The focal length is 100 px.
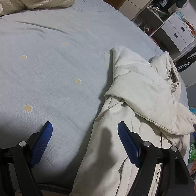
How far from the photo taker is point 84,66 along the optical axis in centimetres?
20.0

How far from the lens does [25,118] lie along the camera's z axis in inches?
4.26

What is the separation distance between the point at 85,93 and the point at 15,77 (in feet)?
0.396

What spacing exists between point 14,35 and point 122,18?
847mm

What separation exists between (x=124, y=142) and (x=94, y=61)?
18.1 centimetres

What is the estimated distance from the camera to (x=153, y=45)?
2.386 feet

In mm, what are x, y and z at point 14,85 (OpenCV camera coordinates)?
(-120, -19, 114)

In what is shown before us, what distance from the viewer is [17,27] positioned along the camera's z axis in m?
0.148

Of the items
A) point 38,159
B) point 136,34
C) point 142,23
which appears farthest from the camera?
point 142,23

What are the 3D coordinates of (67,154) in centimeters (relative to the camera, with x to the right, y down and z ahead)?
(-3.9, 7.5, 12.0)

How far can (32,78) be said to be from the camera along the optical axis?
133 millimetres

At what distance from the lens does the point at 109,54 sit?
0.268 metres

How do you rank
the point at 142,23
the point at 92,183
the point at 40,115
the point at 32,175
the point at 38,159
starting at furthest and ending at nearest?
the point at 142,23, the point at 40,115, the point at 92,183, the point at 38,159, the point at 32,175

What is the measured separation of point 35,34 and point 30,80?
125 millimetres

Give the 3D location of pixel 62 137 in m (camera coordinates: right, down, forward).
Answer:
(-0.047, 0.053, 0.125)

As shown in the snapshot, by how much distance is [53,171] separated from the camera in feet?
0.325

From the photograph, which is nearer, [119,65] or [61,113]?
[61,113]

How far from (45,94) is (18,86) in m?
0.046

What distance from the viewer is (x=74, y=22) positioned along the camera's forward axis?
271 millimetres

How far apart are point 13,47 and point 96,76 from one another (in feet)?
0.591

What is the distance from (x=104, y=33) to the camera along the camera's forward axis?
0.329m

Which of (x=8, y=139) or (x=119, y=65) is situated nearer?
(x=8, y=139)

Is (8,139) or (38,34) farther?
(38,34)
